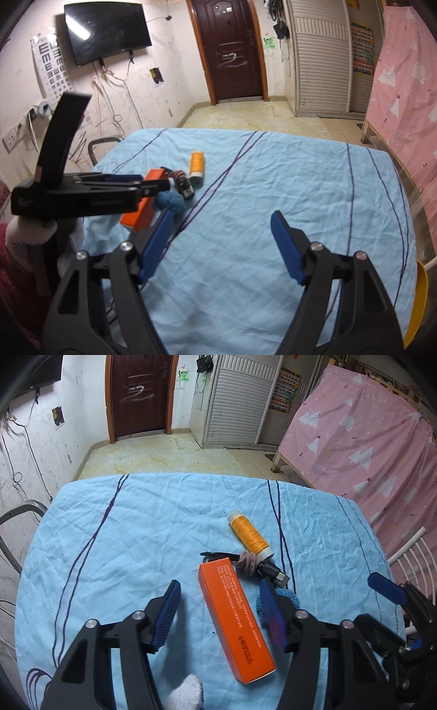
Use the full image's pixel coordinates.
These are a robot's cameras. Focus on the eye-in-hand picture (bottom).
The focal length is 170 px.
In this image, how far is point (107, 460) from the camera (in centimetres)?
143.8

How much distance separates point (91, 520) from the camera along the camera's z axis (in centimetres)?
14.5

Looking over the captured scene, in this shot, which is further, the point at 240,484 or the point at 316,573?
the point at 240,484

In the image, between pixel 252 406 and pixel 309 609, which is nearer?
pixel 309 609

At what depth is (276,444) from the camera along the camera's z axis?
2091mm

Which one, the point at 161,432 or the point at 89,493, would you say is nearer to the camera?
the point at 89,493

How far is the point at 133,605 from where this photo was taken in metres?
0.113

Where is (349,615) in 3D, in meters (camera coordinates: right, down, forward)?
(0.148, 0.085, 0.135)

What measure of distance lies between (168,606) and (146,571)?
2.08 inches

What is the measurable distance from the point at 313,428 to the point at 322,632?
1.674 m

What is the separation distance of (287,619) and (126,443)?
2457 millimetres

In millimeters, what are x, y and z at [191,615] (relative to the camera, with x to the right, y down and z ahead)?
(-22, 57, 119)

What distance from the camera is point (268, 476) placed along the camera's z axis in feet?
5.442

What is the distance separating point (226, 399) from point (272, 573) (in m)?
1.945

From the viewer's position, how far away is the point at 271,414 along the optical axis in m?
1.637

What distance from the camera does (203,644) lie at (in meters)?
0.107

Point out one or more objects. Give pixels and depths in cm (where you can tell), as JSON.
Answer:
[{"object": "light blue tablecloth", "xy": [136, 545], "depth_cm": 14.2}, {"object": "long orange box", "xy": [235, 622], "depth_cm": 10.0}, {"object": "orange thread spool", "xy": [248, 535]}, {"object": "pink curtain", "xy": [369, 436]}, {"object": "blue knitted wad", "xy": [293, 599]}, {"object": "black USB cable", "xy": [272, 573]}]

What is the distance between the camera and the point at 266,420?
5.564ft
